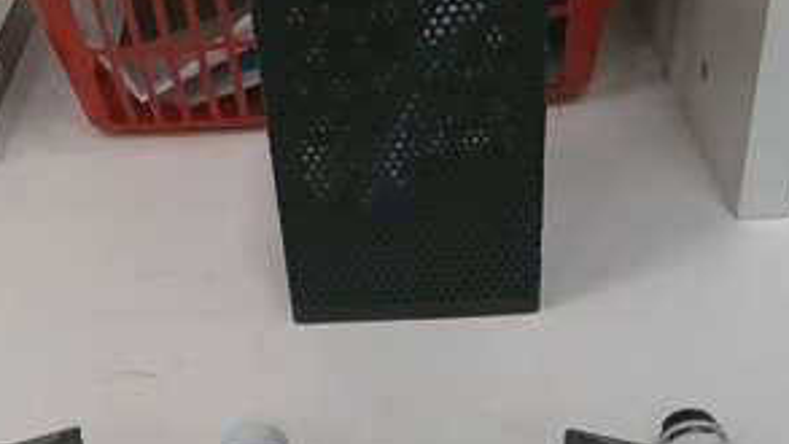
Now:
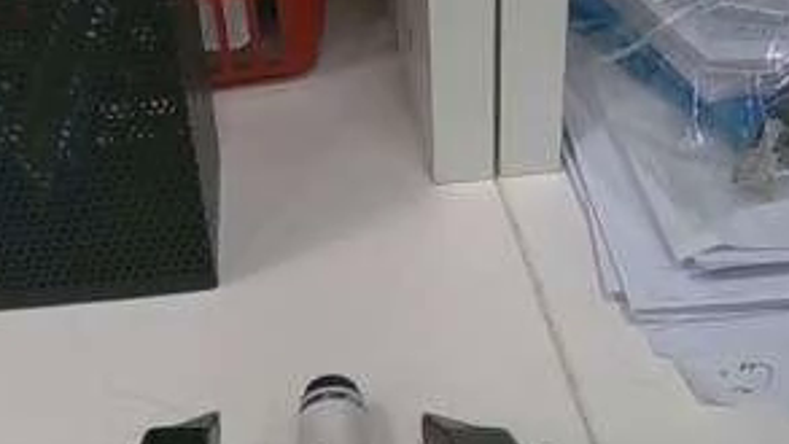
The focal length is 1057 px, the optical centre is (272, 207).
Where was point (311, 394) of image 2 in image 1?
[673, 427]
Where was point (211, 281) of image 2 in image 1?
[533, 304]
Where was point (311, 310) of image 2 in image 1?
[636, 340]
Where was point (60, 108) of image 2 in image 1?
[423, 139]
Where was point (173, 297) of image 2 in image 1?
[495, 318]
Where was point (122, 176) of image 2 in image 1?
[469, 204]
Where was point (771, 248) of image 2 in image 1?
out of view
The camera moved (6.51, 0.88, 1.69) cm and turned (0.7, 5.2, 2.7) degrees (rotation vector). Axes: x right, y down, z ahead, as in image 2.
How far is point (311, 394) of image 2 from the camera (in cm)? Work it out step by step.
Match in image 1: (673, 427)
Lens distortion: small
With the camera's turn undone = (673, 427) rotated by (-0.7, -5.2, -2.7) degrees = (577, 417)
Parallax in x = 577 - 311 = 266 px
Pixels from centre = 577 - 272 = 305 px
Depth = (focal length * move right - pixels from centre * move ahead) / parallax = (1057 * 6.51 - 305 * 1.69) / 266 = (6881.07 - 515.45) / 266 = 6365.62 / 266 = 23.9 cm
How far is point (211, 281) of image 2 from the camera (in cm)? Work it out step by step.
Match in image 1: (533, 304)
Lens distortion: small
With the camera's turn undone = (533, 304) rotated by (-0.7, -5.2, -2.7) degrees = (438, 305)
Parallax in x = 438 - 211 = 227 px
Pixels from centre = 438 - 272 = 166 px
Depth = (focal length * move right - pixels from centre * move ahead) / parallax = (1057 * 6.51 - 166 * 1.69) / 227 = (6881.07 - 280.54) / 227 = 6600.53 / 227 = 29.1 cm
